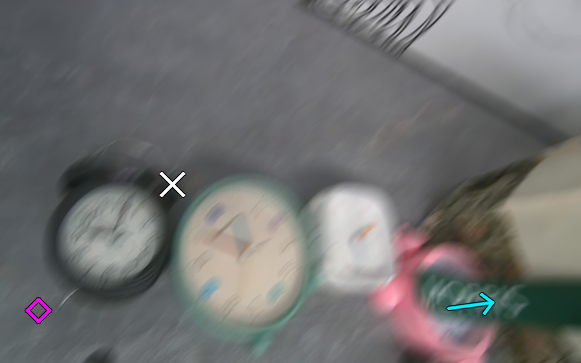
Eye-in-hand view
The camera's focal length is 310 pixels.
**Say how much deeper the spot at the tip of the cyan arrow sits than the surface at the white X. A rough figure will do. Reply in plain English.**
The front-to-back separation from the surface at the white X back to the spot at the tip of the cyan arrow is 3 inches.

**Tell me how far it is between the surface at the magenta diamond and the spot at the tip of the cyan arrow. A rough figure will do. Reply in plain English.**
Between the surface at the magenta diamond and the spot at the tip of the cyan arrow, the distance is 16 inches.

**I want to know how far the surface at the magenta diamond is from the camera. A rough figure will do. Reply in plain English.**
The picture puts the surface at the magenta diamond at a depth of 8 inches.

